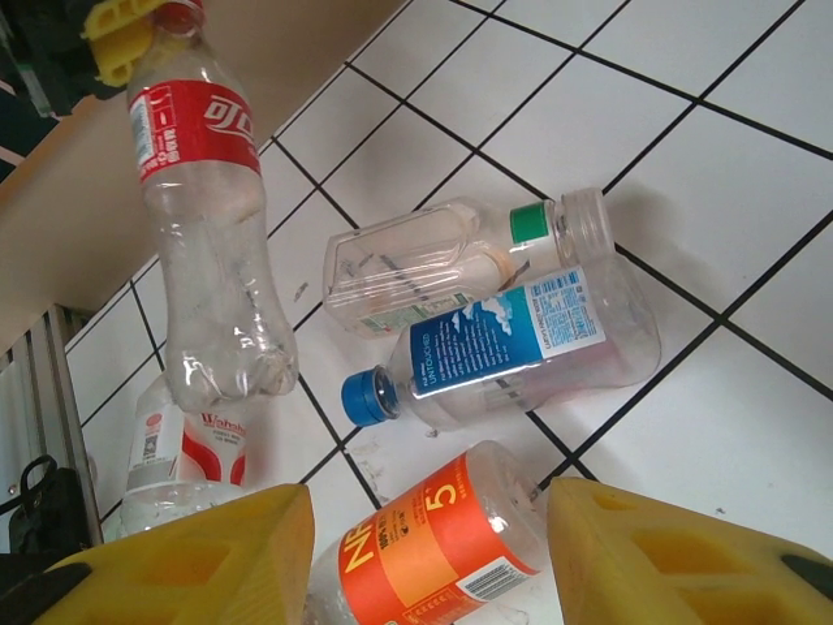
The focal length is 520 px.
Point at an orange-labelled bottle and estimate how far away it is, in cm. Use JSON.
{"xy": [436, 554], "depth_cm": 20.7}
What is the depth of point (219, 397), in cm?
24.3
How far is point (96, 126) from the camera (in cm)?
47.8
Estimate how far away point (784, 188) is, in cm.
26.2
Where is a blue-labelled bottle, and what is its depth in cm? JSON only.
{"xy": [521, 344], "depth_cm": 23.3}
